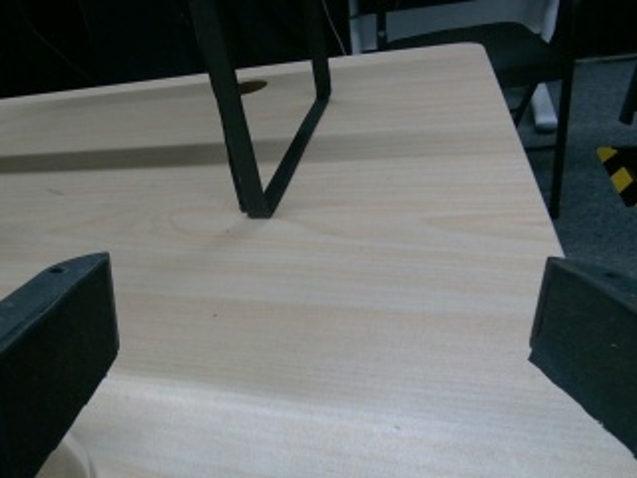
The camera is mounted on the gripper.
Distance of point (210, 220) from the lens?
26.3 centimetres
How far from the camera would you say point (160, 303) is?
20.6 centimetres
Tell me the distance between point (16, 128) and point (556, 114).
168.7 centimetres
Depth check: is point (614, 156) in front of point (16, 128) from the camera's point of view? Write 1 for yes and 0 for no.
0
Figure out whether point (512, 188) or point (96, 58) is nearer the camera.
Point (512, 188)
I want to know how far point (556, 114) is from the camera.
162.2 centimetres
